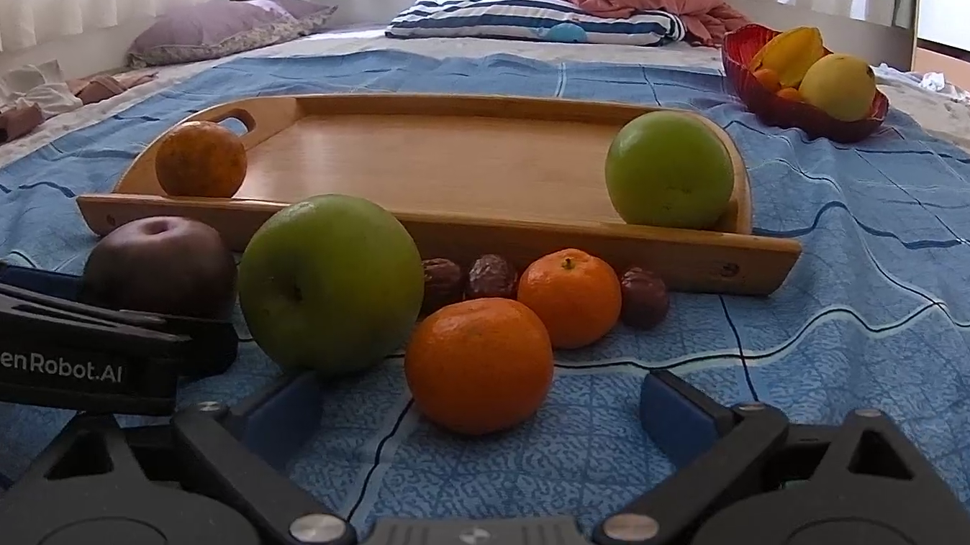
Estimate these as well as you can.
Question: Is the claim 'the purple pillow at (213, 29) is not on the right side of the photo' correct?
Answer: yes

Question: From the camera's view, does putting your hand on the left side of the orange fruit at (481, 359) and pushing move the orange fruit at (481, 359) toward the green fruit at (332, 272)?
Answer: no

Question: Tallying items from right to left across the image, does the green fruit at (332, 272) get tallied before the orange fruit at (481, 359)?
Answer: no

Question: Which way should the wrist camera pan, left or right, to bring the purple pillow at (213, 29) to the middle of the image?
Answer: left

